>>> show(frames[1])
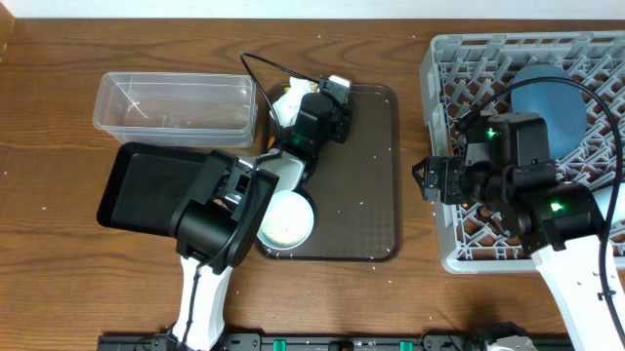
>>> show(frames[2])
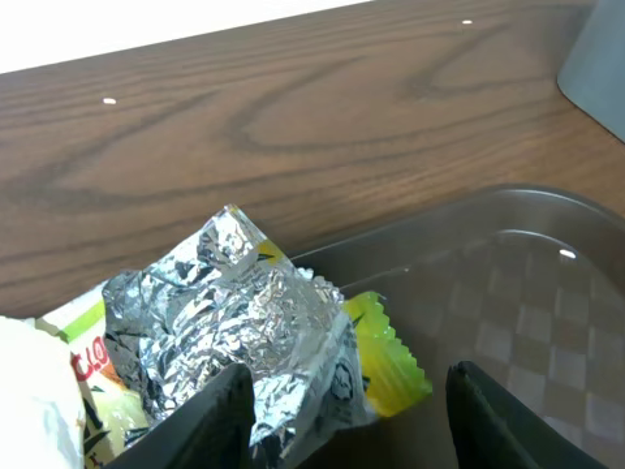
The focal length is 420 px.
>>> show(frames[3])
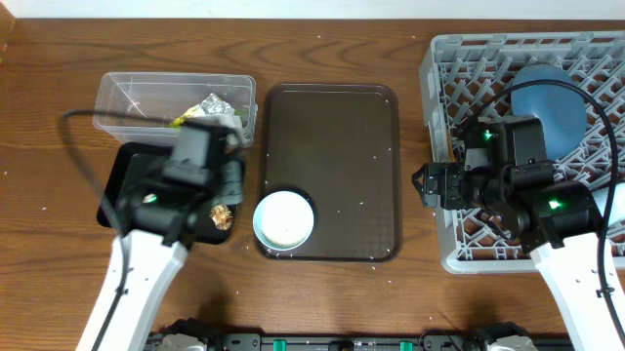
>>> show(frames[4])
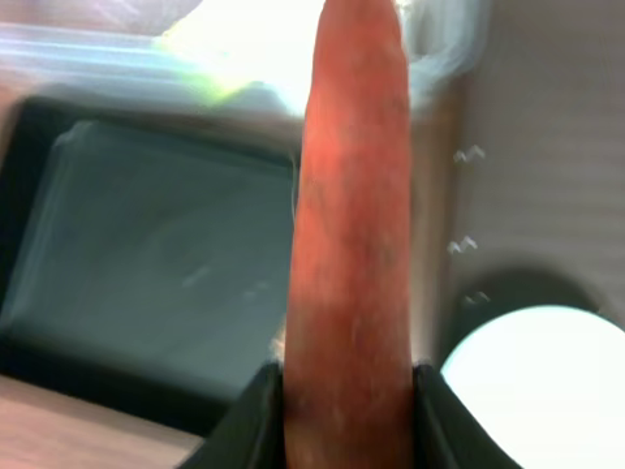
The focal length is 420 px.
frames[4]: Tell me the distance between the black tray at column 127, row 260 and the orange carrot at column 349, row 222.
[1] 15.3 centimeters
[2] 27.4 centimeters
[2] 27.4 centimeters
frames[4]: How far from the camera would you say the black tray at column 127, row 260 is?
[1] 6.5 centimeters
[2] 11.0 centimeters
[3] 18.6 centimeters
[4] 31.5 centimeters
[4] 31.5 centimeters
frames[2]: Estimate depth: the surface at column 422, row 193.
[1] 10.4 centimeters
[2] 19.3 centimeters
[2] 19.3 centimeters
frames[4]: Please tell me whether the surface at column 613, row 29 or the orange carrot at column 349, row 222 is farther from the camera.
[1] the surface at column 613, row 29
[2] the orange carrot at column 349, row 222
[1] the surface at column 613, row 29
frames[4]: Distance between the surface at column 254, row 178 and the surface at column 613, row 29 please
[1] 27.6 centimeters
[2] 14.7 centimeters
[1] 27.6 centimeters
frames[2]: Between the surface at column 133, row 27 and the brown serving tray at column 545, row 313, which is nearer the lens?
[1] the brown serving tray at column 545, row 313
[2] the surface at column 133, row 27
[1] the brown serving tray at column 545, row 313
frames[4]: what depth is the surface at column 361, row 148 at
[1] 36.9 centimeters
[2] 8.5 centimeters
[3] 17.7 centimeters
[2] 8.5 centimeters
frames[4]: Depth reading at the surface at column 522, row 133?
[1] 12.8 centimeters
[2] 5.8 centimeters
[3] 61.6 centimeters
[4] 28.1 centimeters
[4] 28.1 centimeters
